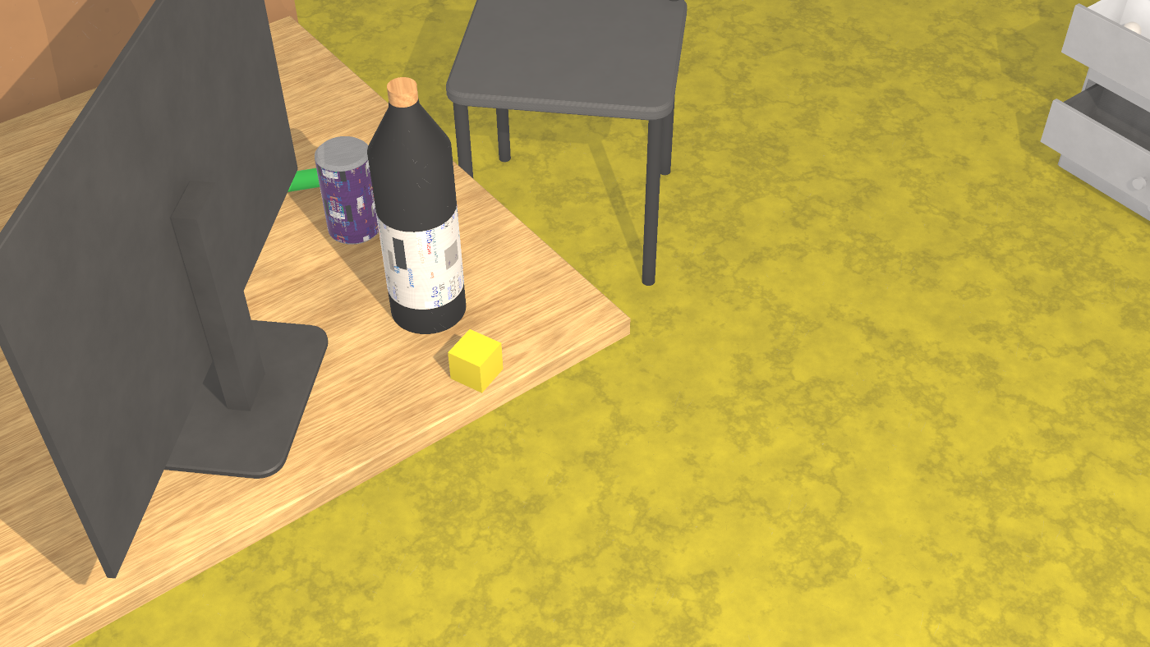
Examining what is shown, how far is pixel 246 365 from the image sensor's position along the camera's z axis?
137.1cm

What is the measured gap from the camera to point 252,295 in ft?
5.038

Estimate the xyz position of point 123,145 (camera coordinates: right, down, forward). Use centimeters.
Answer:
(-38.3, -15.1, 110.0)

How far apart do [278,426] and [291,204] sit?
383mm

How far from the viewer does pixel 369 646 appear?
7.047 ft

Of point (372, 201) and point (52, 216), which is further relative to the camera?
point (372, 201)

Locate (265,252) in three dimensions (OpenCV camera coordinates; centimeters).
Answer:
(-38.0, -8.7, 159.0)

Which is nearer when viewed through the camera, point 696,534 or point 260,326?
point 260,326

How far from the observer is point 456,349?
141.3cm

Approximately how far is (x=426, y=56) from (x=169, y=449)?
2.284m

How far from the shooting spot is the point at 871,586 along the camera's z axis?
2.224 m

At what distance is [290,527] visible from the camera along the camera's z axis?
7.612 ft

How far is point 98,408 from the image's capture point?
1095mm

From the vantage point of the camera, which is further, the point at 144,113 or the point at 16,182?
the point at 16,182

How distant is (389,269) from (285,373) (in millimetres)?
162

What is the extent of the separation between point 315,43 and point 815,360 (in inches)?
47.52

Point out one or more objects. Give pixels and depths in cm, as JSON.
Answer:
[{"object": "cube", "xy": [476, 360], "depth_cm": 140.0}, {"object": "bottle", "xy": [416, 214], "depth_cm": 136.2}]

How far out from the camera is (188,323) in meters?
1.272
